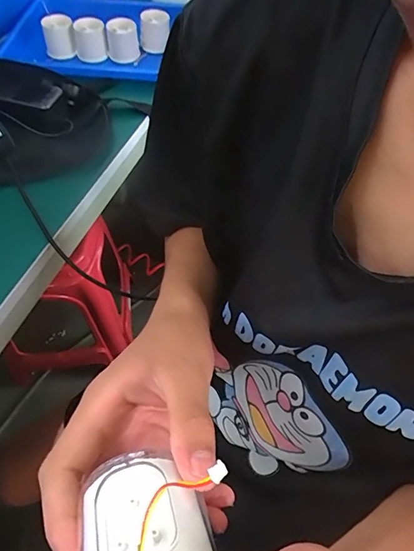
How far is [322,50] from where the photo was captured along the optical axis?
8.21 inches

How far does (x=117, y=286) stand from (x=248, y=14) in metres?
1.038

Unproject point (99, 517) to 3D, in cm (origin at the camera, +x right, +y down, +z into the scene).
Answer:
(-4.4, 9.9, 17.0)

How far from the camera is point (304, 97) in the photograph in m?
0.219

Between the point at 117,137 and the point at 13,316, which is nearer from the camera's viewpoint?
the point at 13,316

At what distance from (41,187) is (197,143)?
397mm

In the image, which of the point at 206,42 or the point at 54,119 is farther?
the point at 54,119

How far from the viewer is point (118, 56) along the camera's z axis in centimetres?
73.0

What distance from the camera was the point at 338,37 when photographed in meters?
0.204

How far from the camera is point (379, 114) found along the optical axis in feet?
0.657

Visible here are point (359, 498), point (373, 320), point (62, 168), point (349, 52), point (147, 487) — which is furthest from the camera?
point (62, 168)

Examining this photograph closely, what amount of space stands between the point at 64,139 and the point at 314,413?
0.520m

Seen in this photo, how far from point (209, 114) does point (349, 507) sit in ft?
1.191

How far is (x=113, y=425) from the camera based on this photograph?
0.216 m

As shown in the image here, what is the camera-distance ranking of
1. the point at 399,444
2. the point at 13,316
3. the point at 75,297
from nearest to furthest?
1. the point at 399,444
2. the point at 13,316
3. the point at 75,297

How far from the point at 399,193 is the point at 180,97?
0.159 m

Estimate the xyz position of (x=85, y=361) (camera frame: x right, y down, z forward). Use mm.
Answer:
(-323, 228, 1110)

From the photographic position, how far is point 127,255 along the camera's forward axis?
4.223 feet

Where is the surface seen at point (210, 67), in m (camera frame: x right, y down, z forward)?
(0.002, -0.122, 0.245)

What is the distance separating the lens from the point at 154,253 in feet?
4.482

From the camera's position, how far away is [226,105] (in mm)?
254

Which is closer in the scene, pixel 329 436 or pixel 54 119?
pixel 329 436

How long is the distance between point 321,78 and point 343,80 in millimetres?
11
